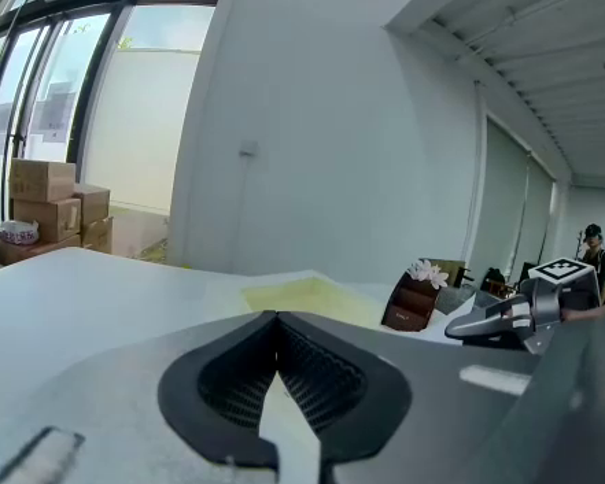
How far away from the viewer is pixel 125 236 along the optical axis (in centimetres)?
122.4

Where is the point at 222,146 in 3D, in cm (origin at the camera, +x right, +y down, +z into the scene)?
(-41.6, -50.7, 96.5)

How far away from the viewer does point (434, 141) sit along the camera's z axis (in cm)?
131.6

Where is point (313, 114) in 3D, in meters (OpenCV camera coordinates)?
(0.080, -0.722, 1.050)

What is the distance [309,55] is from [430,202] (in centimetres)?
128.9

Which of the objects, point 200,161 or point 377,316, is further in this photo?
point 200,161

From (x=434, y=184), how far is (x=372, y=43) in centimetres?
109.5

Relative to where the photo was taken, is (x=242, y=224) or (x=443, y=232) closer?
(x=242, y=224)

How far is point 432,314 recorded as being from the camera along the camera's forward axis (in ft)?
1.92

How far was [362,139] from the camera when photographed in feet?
3.82

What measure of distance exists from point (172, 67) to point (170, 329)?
170.1 centimetres

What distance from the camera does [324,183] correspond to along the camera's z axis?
1164mm

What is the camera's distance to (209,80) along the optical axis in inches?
32.98

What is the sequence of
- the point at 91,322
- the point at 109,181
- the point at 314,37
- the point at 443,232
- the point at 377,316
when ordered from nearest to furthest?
1. the point at 91,322
2. the point at 377,316
3. the point at 314,37
4. the point at 109,181
5. the point at 443,232

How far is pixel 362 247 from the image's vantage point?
4.385ft

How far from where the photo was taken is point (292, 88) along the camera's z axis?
981mm

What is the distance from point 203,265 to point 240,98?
0.97 m

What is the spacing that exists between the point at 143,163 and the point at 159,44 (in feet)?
3.20

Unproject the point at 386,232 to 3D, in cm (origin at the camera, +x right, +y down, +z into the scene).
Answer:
(55.8, -5.6, 136.1)

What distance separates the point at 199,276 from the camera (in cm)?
54.7

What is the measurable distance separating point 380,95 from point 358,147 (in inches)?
16.28

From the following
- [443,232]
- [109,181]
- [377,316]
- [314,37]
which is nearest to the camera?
[377,316]

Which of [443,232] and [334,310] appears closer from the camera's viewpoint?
[334,310]
